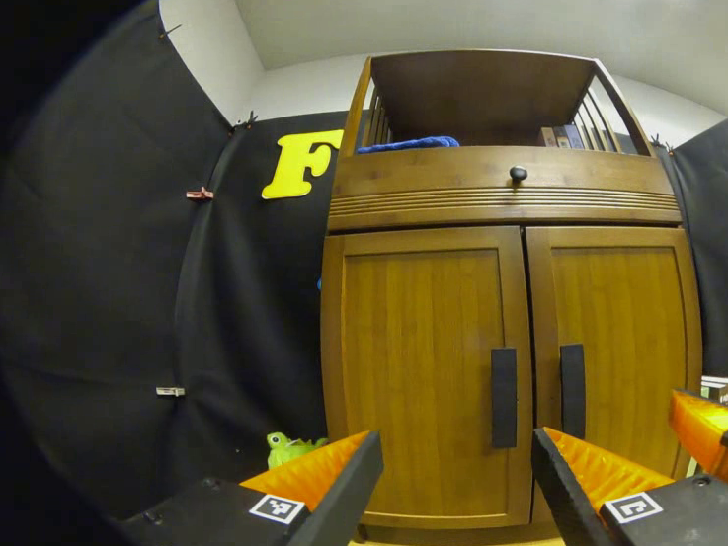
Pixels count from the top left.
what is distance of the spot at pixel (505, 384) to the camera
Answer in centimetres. 32.3cm.
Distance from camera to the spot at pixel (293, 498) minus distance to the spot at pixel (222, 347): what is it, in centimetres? -84.1cm.
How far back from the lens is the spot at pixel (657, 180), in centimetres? 34.1cm.
